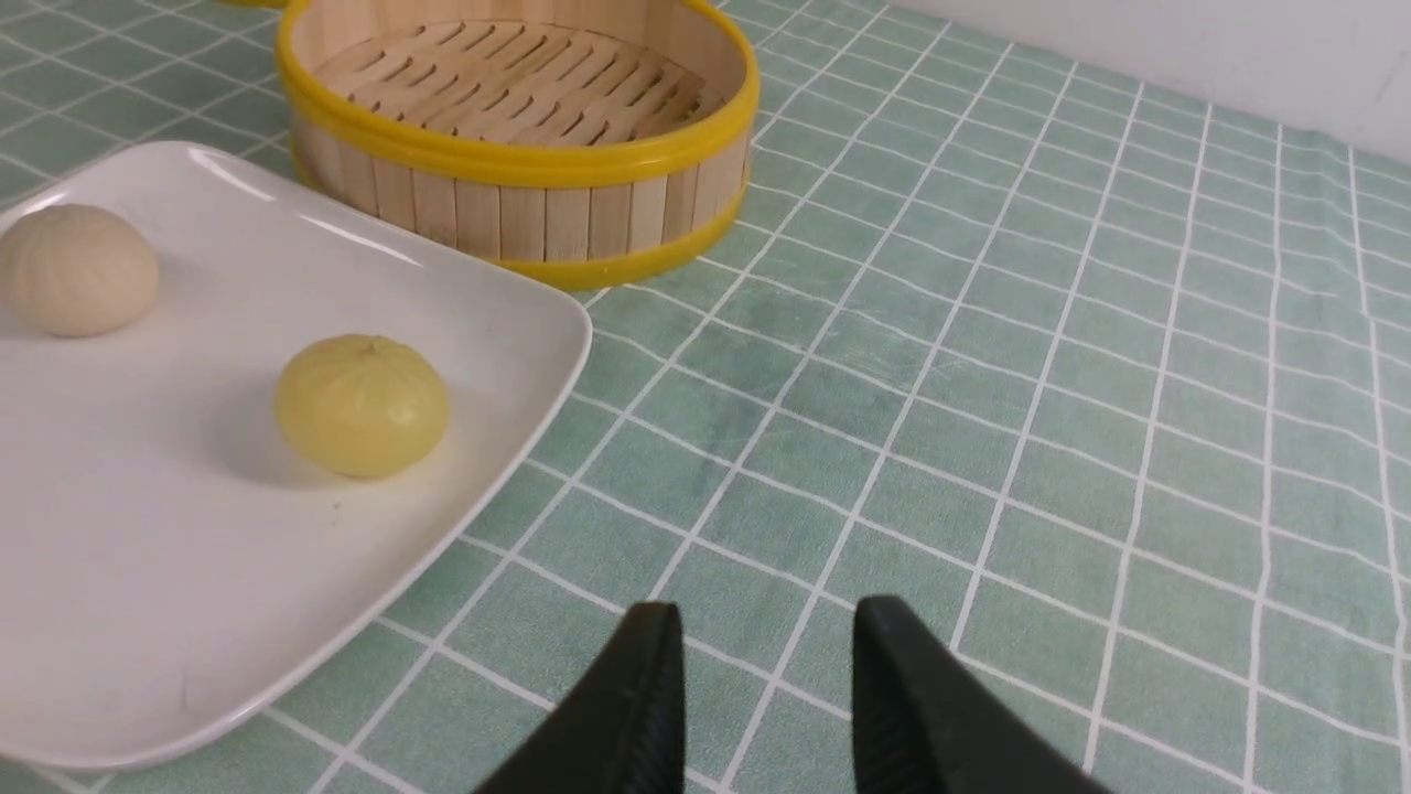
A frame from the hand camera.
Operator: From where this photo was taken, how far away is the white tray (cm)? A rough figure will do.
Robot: 31
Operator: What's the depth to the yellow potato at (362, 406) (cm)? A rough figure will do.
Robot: 32
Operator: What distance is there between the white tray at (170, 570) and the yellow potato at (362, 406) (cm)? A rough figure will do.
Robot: 8
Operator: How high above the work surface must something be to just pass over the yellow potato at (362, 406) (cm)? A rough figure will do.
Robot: 5
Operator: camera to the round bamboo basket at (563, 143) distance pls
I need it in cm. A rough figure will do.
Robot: 49
